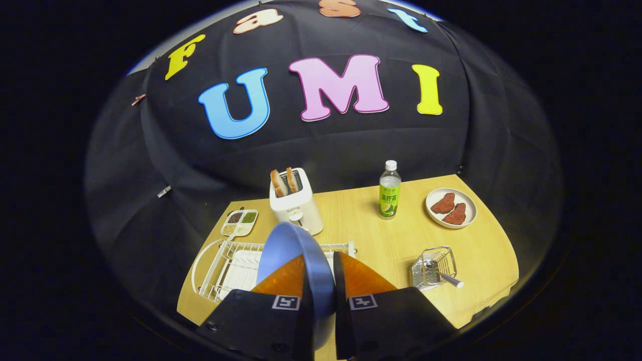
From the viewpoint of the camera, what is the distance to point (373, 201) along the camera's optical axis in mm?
598

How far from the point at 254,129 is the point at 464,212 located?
0.84m

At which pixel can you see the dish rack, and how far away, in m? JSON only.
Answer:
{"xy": [225, 265], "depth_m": 0.401}

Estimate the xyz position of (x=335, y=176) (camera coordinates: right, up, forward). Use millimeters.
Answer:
(41, 55, 709)

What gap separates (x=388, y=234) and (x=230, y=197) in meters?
0.75

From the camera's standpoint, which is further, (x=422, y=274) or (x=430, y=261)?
(x=430, y=261)

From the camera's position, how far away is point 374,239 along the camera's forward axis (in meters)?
0.44

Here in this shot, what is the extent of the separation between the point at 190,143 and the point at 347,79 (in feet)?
2.46

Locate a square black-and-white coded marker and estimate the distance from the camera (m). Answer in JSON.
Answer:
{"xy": [286, 302], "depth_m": 0.061}

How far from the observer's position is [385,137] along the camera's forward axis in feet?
2.02

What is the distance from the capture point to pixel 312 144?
0.62 meters

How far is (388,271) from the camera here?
1.118 feet

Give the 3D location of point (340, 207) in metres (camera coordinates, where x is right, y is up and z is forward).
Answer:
(0.054, -0.086, 0.605)

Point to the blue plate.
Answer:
(296, 250)

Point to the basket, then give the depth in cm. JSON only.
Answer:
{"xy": [434, 268], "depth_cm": 29.0}

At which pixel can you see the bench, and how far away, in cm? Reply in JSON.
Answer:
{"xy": [361, 225], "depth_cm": 50.2}

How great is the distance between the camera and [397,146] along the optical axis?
0.65 meters

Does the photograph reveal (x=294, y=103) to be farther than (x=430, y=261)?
Yes

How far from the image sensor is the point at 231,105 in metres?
0.48

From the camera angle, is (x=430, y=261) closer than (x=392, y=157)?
Yes

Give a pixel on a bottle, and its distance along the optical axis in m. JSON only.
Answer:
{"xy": [389, 193], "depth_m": 0.432}

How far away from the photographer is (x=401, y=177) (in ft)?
2.43

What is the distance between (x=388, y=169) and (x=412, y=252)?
269 mm
